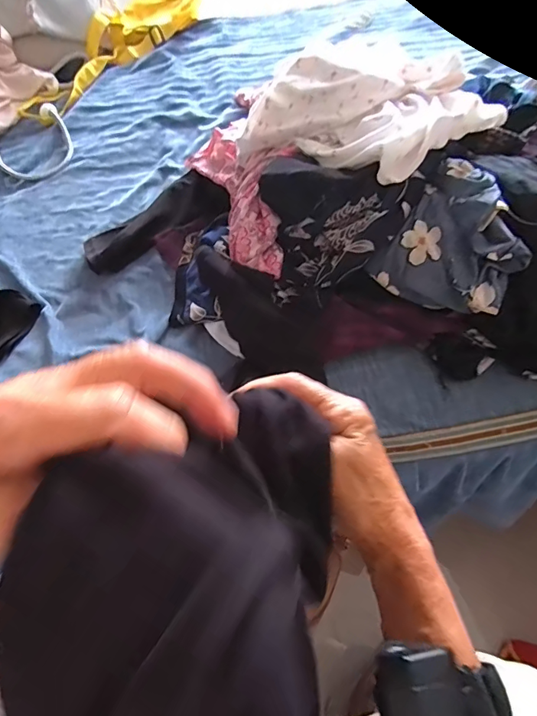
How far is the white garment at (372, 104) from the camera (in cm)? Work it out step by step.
Edge pixels: (260, 89), (500, 126)
Real size ≈ 25.1 cm
Apparent size = sqrt((500 - 260)^2 + (126 - 89)^2) = 243 px
Focal length ≈ 440 px
Depth = focal length * real size / apparent size = 440 * 25.1 / 243 = 45.4 cm
